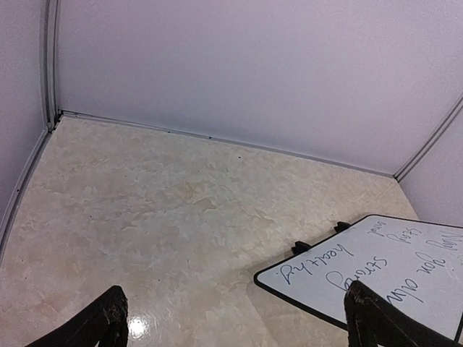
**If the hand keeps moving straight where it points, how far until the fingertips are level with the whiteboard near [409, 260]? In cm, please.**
Approximately 16.9 centimetres.

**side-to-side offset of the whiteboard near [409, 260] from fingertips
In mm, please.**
285 millimetres to the right, more or less.

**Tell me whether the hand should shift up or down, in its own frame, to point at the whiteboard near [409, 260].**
Go down.

